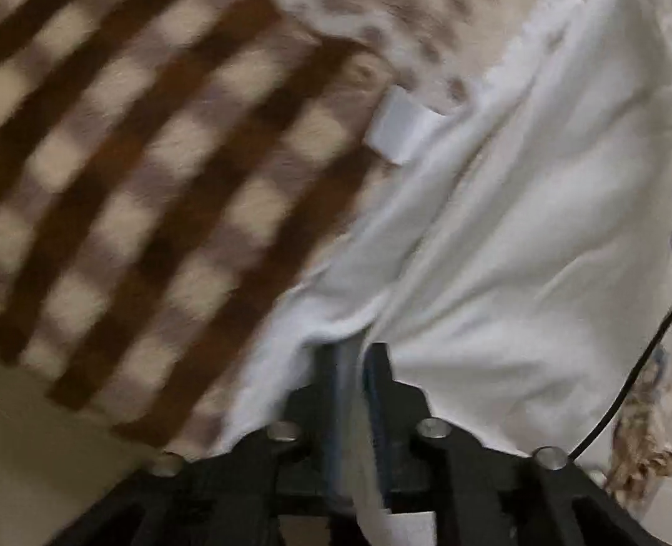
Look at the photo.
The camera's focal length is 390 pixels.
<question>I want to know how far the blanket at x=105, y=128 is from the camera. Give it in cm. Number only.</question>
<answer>8.6</answer>
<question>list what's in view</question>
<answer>gripper jaws, white cloth, patterned fabrics, black cable</answer>
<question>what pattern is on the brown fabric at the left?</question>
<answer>checkered, brown and cream</answer>
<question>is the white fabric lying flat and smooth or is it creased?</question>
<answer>creased</answer>
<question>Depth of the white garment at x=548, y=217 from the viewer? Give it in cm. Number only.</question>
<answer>15.9</answer>
